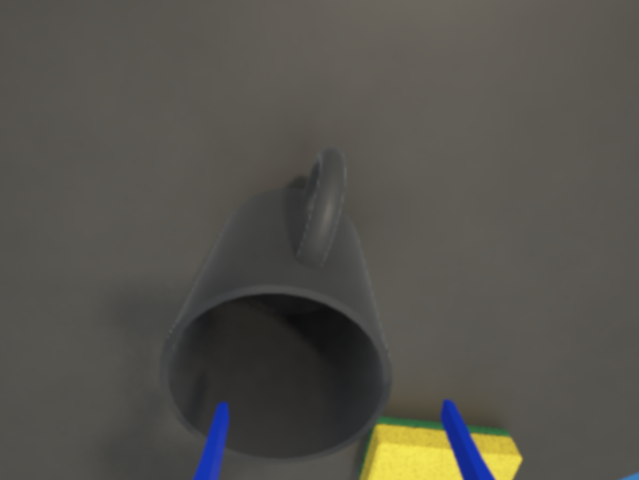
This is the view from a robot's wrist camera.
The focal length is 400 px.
[INFO] the spot at pixel [515, 179] camera depth: 22.3cm
[INFO] the sponge at [428, 458] camera range: 27.9cm
[INFO] the spot at pixel [78, 375] range from camera: 27.6cm
[INFO] greater camera distance (the spot at pixel [548, 44], the spot at pixel [106, 232]): the spot at pixel [106, 232]
[INFO] the spot at pixel [147, 362] camera range: 27.2cm
